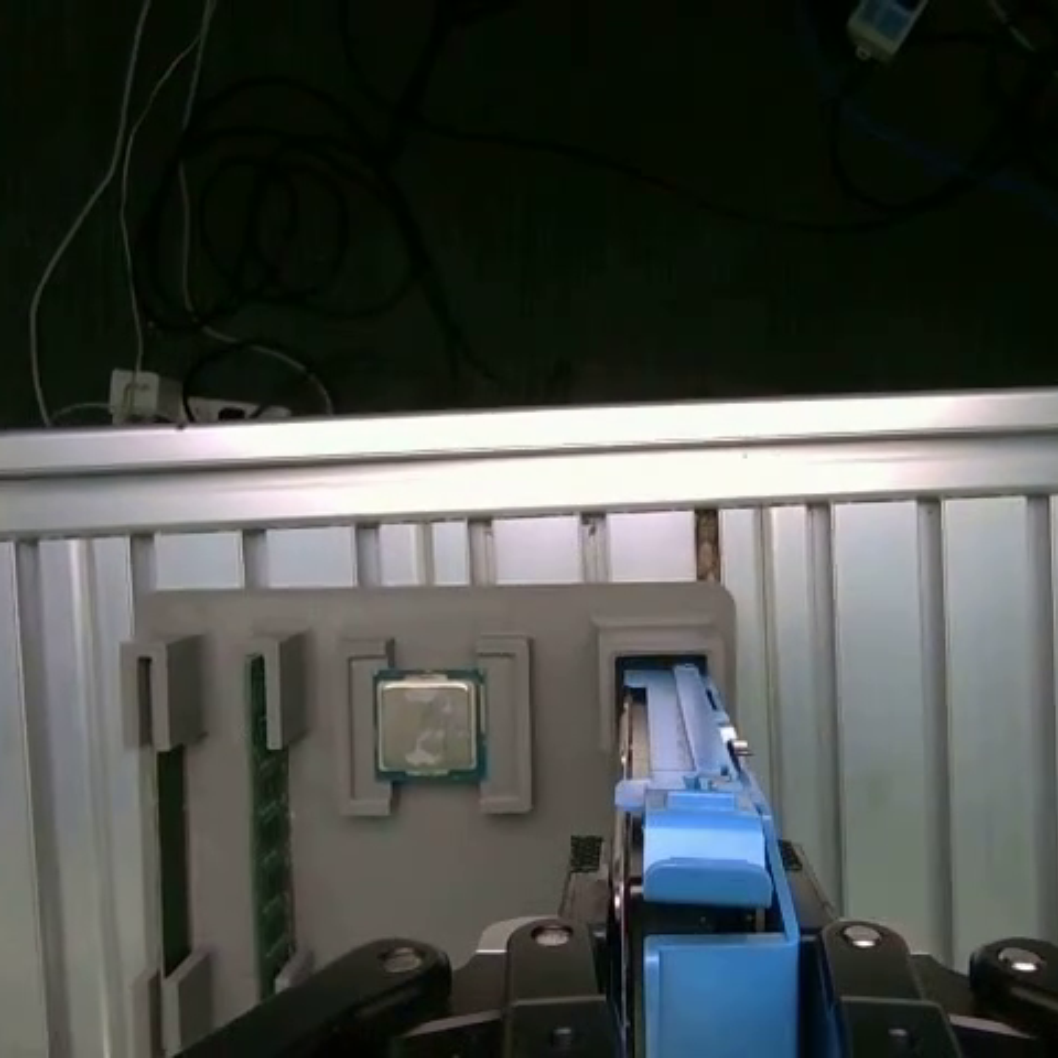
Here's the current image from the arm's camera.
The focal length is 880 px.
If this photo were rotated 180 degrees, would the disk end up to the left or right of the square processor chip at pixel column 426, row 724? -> left
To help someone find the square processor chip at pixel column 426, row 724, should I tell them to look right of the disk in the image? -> no
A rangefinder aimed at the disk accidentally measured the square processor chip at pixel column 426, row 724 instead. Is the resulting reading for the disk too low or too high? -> too high
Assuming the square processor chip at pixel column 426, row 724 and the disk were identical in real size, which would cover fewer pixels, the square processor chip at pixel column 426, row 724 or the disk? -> the square processor chip
